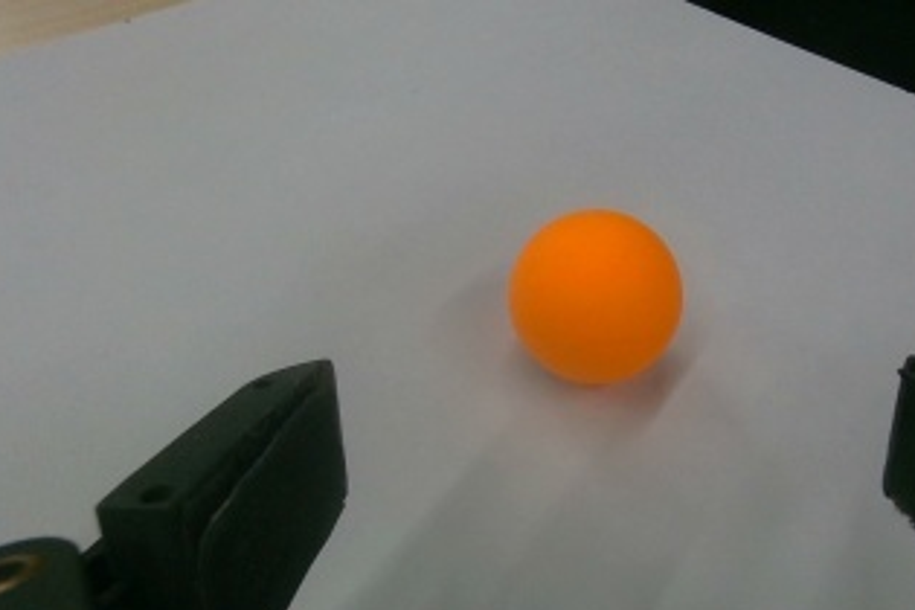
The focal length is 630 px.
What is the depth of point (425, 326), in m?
0.163
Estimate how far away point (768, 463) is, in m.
0.147
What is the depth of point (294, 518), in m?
0.072
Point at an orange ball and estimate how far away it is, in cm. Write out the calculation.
Location: (596, 297)
Opposite edges: (595, 210), (595, 384)
Size in pixels = 384 - 210 = 174 px
True size: about 3.8 cm
Depth = focal length * true size / size in pixels = 630 * 3.8 / 174 = 13.8 cm
